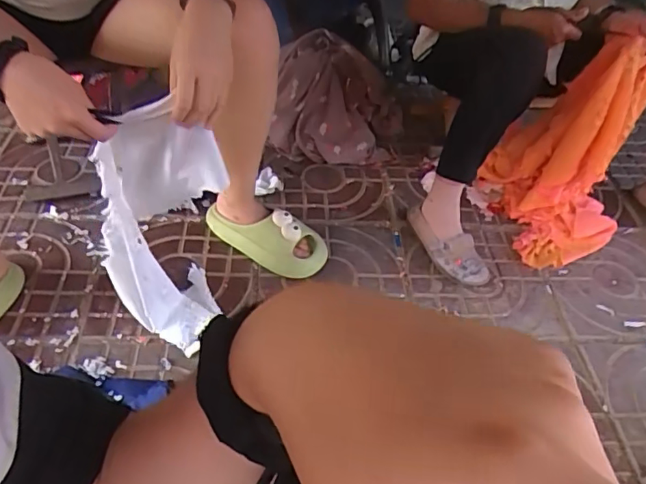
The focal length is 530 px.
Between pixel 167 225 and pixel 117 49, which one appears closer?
pixel 117 49

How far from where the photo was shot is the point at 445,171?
43.06 inches

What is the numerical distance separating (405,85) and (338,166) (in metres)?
0.306

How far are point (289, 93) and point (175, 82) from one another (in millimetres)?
605

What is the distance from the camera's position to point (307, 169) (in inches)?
49.79

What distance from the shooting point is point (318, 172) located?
1273 millimetres

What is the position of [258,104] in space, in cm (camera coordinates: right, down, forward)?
(-10.6, -22.6, 87.7)

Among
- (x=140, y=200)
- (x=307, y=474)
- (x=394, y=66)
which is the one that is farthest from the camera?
(x=394, y=66)

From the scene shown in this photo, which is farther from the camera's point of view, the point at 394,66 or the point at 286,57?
the point at 394,66

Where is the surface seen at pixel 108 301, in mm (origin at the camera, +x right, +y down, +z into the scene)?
(-380, 106, 947)

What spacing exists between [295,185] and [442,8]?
48.6 centimetres

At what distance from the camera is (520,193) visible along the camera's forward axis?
124.4 centimetres

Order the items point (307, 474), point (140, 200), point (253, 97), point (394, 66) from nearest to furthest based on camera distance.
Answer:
point (307, 474)
point (140, 200)
point (253, 97)
point (394, 66)

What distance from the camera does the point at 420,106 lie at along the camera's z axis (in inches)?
52.53

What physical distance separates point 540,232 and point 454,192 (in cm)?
26.6

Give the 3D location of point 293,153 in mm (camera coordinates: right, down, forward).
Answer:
(-69, -206, 1242)

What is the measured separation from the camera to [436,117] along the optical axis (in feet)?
4.417

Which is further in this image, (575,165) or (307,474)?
(575,165)

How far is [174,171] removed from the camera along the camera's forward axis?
718mm

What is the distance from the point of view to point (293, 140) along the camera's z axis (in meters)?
1.219

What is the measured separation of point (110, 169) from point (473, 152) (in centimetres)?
68.3

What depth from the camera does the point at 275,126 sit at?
1227 millimetres

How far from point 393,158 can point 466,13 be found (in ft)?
1.351
